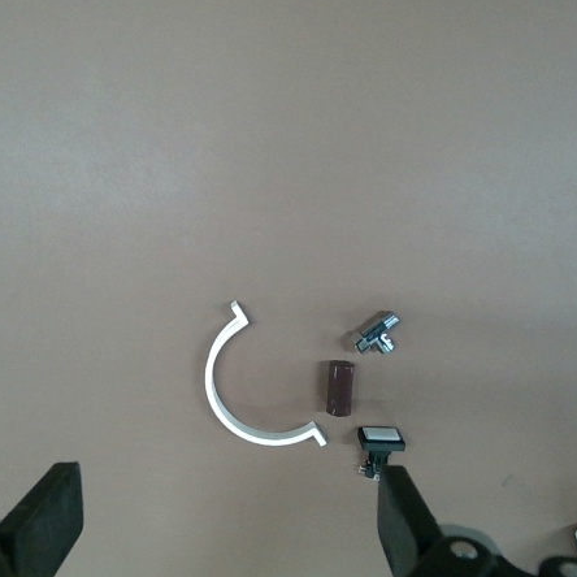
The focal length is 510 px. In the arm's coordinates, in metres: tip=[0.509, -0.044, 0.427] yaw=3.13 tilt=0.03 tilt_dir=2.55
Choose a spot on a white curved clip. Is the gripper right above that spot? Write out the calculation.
White curved clip: pixel (311, 430)
Going straight down, the gripper lands at: (244, 320)
Error right in the picture ≈ 0.076 m
Error up in the picture ≈ -0.134 m
Picture right, in the arm's axes = (cos(yaw), sin(yaw)) = (cos(3.13), sin(3.13)) = (-1.000, 0.012)
Picture up, in the arm's axes = (-sin(yaw), cos(yaw)) = (-0.012, -1.000)
Move = error right * picture right + error up * picture up = 0.076 * (-1.000, 0.012) + (-0.134) * (-0.012, -1.000) = (-0.074, 0.135) m
New position = tip + move = (0.509, -0.044) + (-0.074, 0.135) = (0.435, 0.091) m
Length of the move = sqrt((-0.074)^2 + 0.135^2) = 0.154 m
Lined up (within 0.02 m)? 0.154 >= 0.02, so no
